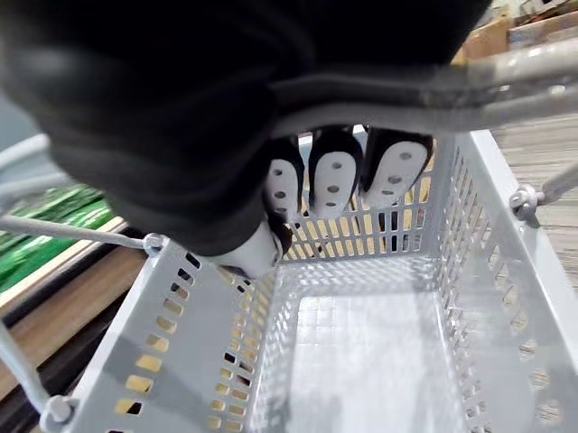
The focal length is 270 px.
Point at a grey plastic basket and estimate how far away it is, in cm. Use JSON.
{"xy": [422, 315], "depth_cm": 31.4}
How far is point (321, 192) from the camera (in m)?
0.095
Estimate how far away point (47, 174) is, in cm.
6.9
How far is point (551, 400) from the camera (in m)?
0.096
